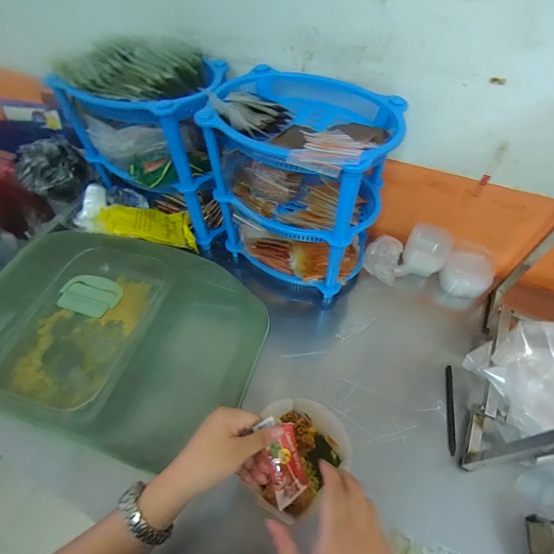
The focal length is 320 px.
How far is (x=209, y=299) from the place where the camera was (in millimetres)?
635

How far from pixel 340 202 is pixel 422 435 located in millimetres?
377

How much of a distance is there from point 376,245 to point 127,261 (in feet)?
1.551

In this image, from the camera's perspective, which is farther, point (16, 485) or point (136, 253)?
point (16, 485)

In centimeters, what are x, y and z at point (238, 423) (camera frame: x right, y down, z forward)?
(-4.1, 15.8, 34.4)

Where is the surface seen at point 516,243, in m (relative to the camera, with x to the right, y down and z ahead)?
(0.437, -0.062, 0.582)

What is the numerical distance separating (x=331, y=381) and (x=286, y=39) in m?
0.565

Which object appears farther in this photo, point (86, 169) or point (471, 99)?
point (86, 169)

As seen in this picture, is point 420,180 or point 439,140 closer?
point 439,140

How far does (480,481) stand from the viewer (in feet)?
1.492

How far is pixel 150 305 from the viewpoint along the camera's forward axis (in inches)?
21.59

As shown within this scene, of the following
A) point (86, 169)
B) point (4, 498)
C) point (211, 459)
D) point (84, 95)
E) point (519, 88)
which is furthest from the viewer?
point (4, 498)

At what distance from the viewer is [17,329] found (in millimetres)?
558

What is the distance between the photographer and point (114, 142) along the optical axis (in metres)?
0.592

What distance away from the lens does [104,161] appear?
639 millimetres

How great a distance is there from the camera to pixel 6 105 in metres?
0.706

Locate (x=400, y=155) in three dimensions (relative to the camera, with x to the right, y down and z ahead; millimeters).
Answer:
(214, -211, 554)

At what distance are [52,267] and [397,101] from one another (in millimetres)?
636

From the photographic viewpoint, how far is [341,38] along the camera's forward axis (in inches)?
18.54

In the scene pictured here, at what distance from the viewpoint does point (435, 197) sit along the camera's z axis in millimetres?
590

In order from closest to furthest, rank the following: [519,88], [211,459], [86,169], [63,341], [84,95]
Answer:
[211,459], [519,88], [84,95], [63,341], [86,169]

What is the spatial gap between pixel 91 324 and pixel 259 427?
0.419 m

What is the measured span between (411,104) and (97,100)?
1.616 feet
